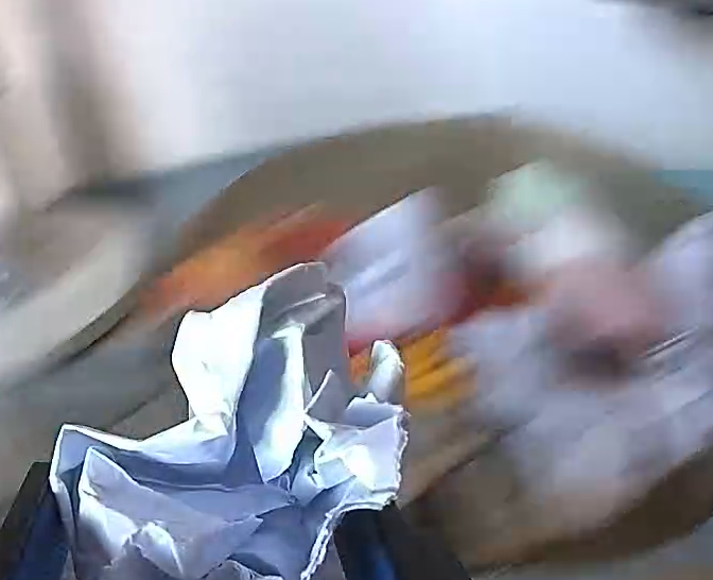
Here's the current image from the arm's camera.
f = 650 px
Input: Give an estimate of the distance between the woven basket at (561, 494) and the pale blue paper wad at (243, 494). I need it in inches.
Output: 6.5 inches
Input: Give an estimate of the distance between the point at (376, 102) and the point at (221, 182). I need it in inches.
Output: 4.7 inches
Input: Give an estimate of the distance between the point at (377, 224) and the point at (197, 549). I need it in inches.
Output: 7.3 inches
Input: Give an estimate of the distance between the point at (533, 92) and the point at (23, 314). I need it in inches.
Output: 14.6 inches
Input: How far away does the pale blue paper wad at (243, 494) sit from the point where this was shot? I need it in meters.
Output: 0.100 meters
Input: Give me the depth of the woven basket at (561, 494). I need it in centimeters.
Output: 22.8 centimeters
